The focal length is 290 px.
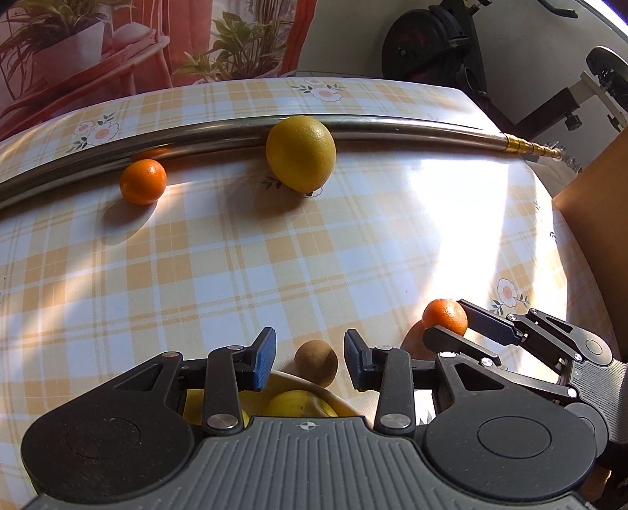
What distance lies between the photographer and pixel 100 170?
0.196m

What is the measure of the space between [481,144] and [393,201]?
0.203m

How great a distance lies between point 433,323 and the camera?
18.3 cm

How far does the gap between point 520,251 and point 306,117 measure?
26.6 cm

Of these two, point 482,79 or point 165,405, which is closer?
point 165,405

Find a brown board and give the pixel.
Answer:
[597, 220]

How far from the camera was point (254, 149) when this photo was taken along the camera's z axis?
250 mm

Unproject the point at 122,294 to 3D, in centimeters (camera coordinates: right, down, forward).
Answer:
(-12.8, 1.9, 17.2)

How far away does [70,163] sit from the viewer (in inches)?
7.02

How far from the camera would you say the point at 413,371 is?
9.3 cm

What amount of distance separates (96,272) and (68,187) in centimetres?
10.3

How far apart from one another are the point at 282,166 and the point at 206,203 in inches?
2.59

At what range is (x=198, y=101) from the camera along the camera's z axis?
0.903 ft

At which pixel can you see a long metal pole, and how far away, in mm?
(236,130), 223 mm

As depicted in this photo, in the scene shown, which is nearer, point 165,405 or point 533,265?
point 165,405

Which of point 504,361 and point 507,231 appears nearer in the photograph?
point 504,361

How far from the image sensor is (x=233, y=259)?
0.659 ft

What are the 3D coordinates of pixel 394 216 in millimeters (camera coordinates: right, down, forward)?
(75, -44, 247)

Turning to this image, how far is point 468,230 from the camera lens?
0.857 feet

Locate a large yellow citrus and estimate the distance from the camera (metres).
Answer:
(300,155), 0.203 metres

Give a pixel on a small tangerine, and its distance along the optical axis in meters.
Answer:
(142,181), 0.184 meters

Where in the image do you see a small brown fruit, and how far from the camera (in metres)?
(316,361), 0.161 metres
